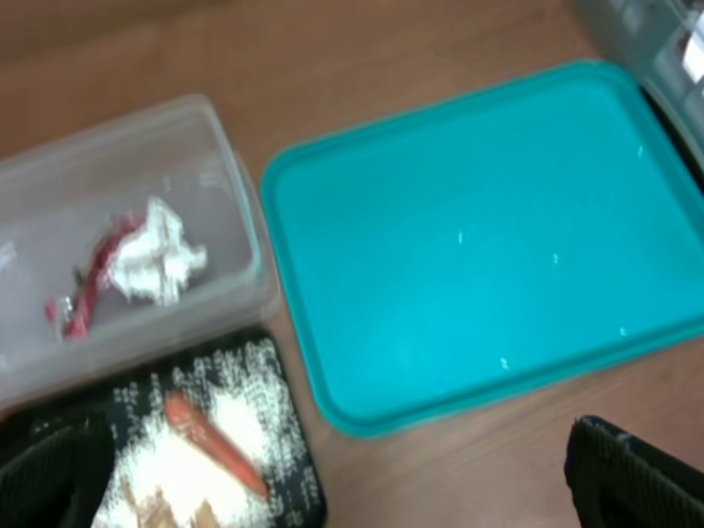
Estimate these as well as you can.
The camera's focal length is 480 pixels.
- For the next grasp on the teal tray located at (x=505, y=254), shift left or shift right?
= right
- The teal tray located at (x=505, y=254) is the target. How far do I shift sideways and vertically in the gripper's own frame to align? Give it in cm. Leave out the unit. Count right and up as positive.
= [15.9, -12.3]
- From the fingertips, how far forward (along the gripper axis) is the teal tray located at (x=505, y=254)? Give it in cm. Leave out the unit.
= 35.1
